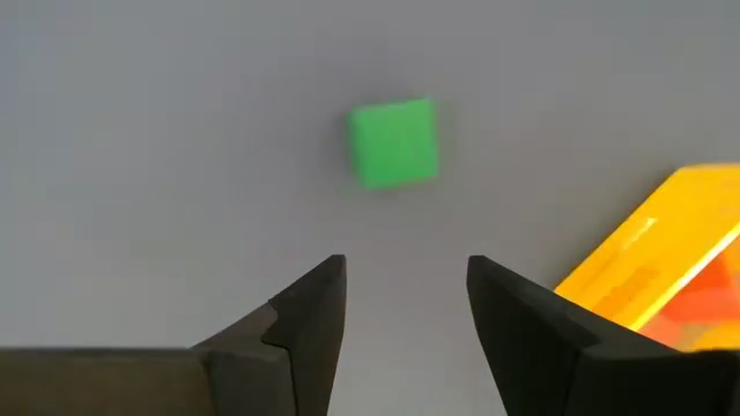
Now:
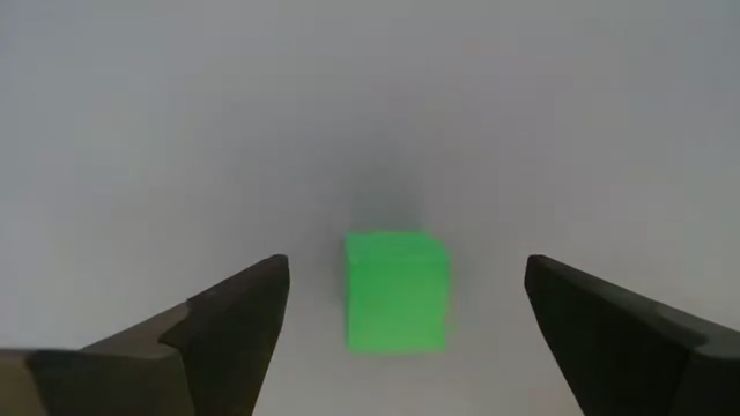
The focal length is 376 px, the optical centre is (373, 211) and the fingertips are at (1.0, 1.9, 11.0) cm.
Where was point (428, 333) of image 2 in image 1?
[425, 167]
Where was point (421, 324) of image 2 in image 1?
[419, 161]
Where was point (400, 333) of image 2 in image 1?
[404, 170]
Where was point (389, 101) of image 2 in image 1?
out of view
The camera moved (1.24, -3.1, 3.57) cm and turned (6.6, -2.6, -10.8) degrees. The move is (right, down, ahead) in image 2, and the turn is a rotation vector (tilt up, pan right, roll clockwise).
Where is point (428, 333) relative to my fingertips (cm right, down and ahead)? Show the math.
Match in image 1: (425, 167)
Lens distortion: small
With the camera's turn undone = (425, 167) rotated by (-6.6, 2.6, 10.8) degrees = (445, 222)
Parallax in y = 222 - 333 = -111 px
Pixels from centre = 222 - 211 = 11 px
Depth = (focal length × move down - pixels from centre × move ahead) / parallax = (376 × (-3.1) - 11 × 3.57) / (-111) = (-1165.6 - 39.27) / (-111) = -1204.87 / (-111) = 10.9 cm
Right of the camera = (x - centre x) × depth / focal length = (428 - 373) × 10.9 / 376 = 1.6 cm
Down from the camera = (y - centre y) × depth / focal length = (333 - 211) × 10.9 / 376 = 3.5 cm
From the fingertips = (right, down, depth) - fingertips = (1.6, 3.5, 10.9) - (1.0, 1.9, 11.0) = (0.6, 1.6, -0.1) cm
Is that point where the fingertips would close? maybe
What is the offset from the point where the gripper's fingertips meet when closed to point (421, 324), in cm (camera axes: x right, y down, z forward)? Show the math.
Match in image 1: (419, 161)
Lens distortion: small
With the camera's turn undone = (419, 161) rotated by (-6.6, 2.6, 10.8) degrees = (440, 215)
Parallax in y = 215 - 324 = -109 px
Pixels from centre = 215 - 211 = 4 px
Depth = (focal length × move down - pixels from centre × move ahead) / parallax = (376 × (-3.1) - 4 × 3.57) / (-109) = (-1165.6 - 14.28) / (-109) = -1179.88 / (-109) = 10.8 cm
Right of the camera = (x - centre x) × depth / focal length = (421 - 373) × 10.8 / 376 = 1.4 cm
Down from the camera = (y - centre y) × depth / focal length = (324 - 211) × 10.8 / 376 = 3.2 cm
From the fingertips = (right, down, depth) - fingertips = (1.4, 3.2, 10.8) - (1.0, 1.9, 11.0) = (0.4, 1.3, -0.2) cm
Is that point where the fingertips would close? maybe
